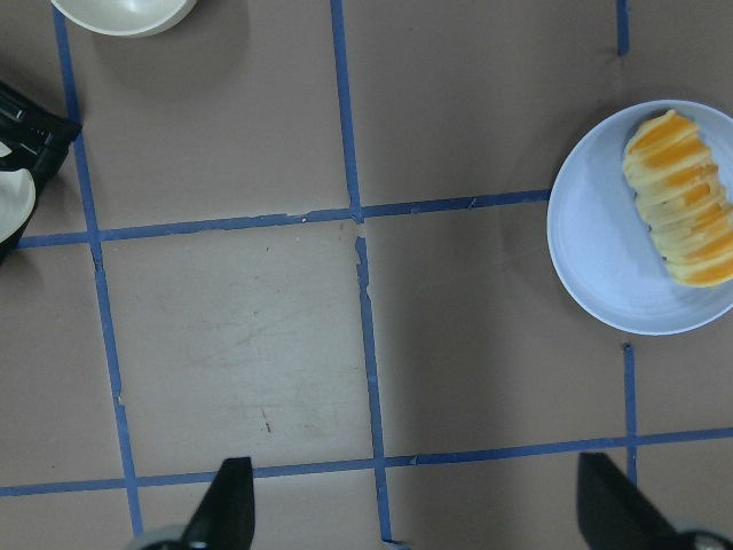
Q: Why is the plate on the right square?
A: The plate on the right is not square; it is round.
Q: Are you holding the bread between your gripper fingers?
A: No, the bread is not between my gripper fingers.
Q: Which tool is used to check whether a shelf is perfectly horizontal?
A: A spirit level
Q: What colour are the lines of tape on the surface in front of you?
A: The lines of tape are blue.
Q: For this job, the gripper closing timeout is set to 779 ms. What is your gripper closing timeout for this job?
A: 779 ms
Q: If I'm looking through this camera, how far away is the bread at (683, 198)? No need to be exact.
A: 43 cm
